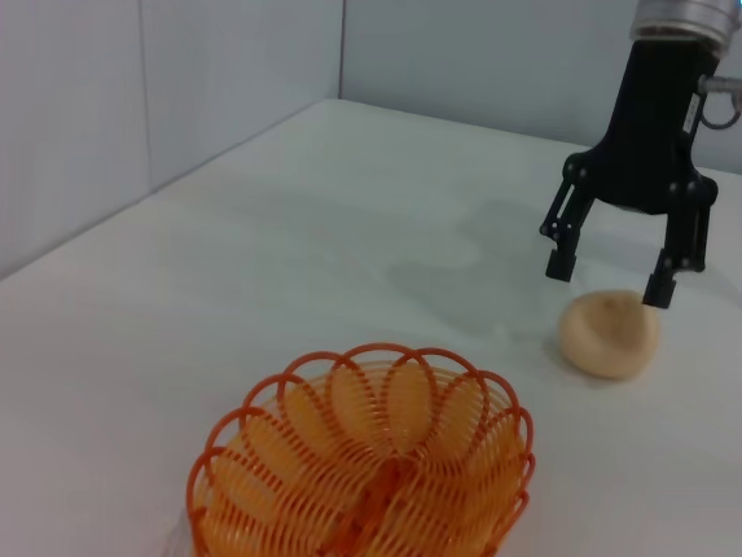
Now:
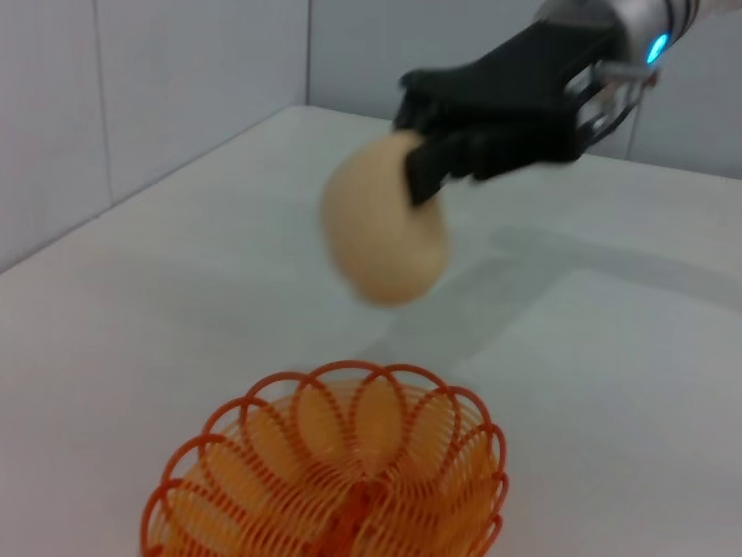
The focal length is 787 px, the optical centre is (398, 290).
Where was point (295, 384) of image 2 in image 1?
[330, 363]
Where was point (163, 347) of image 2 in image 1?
[202, 328]
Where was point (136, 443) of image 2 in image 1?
[177, 416]
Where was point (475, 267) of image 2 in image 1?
[504, 259]
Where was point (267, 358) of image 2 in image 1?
[301, 340]
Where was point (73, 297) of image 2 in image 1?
[115, 278]
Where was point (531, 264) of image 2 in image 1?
hidden
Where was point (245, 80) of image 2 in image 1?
[281, 73]
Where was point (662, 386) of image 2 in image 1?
[686, 379]
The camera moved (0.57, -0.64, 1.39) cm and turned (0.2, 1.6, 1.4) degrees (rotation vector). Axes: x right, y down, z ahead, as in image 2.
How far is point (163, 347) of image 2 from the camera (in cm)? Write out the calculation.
Same point in image 1: (202, 328)
Lens distortion: small
Corrected for the turn = (202, 328) rotated by (-0.2, -1.6, -1.4) degrees = (179, 336)
Disparity in x = 179 − 163 = 16 px
Pixels from centre = 179 − 398 = -219 px
Depth = (focal length × move right − pixels from centre × move ahead) / disparity = (787 × 0.57 − (-219) × 1.39) / 16 = (448.59 − (-304.41)) / 16 = 753 / 16 = 47.1 cm
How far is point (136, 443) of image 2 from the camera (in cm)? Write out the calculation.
Same point in image 1: (177, 416)
Lens distortion: small
Corrected for the turn = (177, 416) rotated by (-0.2, -1.6, -1.4) degrees = (156, 426)
Disparity in x = 156 − 136 = 20 px
Pixels from centre = 156 − 398 = -242 px
Depth = (focal length × move right − pixels from centre × move ahead) / disparity = (787 × 0.57 − (-242) × 1.39) / 20 = (448.59 − (-336.38)) / 20 = 784.97 / 20 = 39.2 cm
